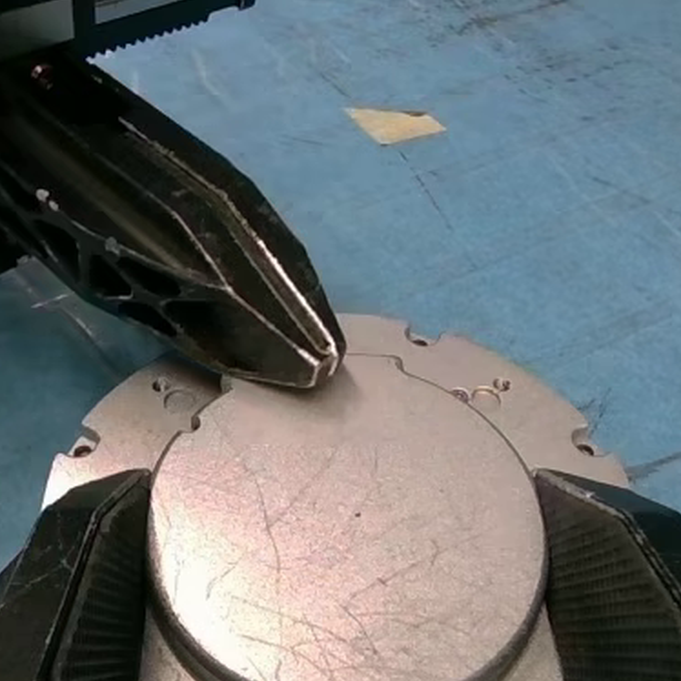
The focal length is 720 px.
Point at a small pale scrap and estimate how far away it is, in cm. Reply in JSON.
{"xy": [392, 128], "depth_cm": 24.7}
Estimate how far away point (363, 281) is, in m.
0.20
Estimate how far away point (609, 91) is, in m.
0.25
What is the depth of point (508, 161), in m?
0.23
